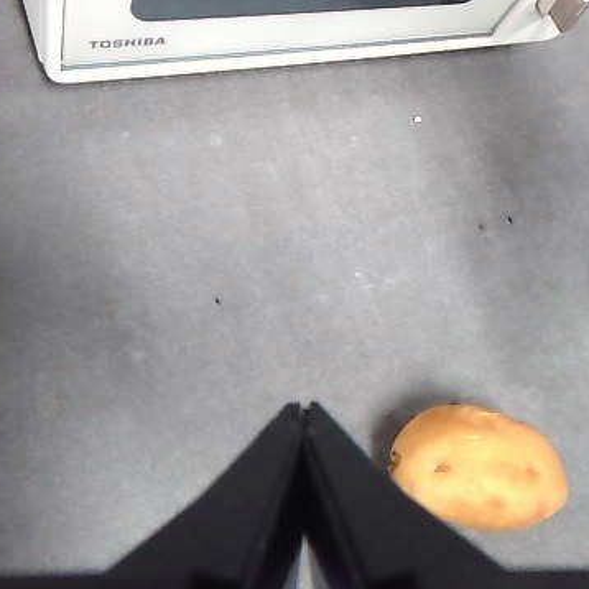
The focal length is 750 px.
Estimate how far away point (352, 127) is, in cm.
49.9
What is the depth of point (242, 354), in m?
0.42
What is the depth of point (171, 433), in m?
0.39
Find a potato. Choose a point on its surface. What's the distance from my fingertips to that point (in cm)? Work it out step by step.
Where the fingertips would meet: at (307, 457), depth ≈ 12.3 cm
Potato: at (474, 464), depth ≈ 38.3 cm
Forward = object depth - fingertip depth = 38.3 - 12.3 = 26.0 cm
Right of the fingertips ≈ 8.7 cm
Down from the fingertips ≈ 6.6 cm
Total distance = √(forward² + right² + down²) = √(26.0² + 8.7² + 6.6²) = 28.2 cm
